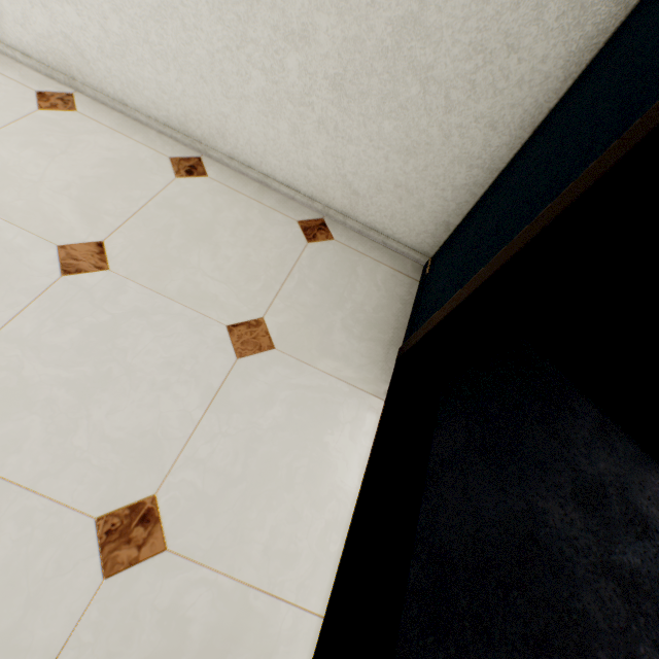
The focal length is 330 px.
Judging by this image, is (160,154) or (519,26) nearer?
(519,26)

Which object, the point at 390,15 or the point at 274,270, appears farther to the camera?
the point at 274,270

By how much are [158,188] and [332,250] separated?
0.91 meters

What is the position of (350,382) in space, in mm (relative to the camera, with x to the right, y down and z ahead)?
(90, 227, 1412)

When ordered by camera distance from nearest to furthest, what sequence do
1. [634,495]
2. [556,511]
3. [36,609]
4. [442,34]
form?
[36,609]
[442,34]
[556,511]
[634,495]

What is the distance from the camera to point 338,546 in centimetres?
111

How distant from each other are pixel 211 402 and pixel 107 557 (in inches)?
20.1

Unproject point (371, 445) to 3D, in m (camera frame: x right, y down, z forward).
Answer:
(0.17, 0.46, 1.30)

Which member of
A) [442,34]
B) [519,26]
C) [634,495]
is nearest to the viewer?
[519,26]

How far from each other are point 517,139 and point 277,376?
4.36 ft

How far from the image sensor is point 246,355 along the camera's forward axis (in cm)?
134

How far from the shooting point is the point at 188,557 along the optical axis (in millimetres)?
986

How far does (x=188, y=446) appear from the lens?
1127 mm

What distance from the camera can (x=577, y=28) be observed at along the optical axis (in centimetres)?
101

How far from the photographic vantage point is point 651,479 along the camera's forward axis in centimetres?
161

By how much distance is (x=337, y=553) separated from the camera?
3.59ft

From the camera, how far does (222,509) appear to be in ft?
3.50

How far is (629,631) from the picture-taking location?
1.23m

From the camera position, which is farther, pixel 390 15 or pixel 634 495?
pixel 634 495

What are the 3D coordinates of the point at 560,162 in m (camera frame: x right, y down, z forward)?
(0.66, -0.48, 0.94)

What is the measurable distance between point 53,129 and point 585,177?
2.23 m

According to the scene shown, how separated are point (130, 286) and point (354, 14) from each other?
131 cm

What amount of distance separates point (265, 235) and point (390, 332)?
80 cm
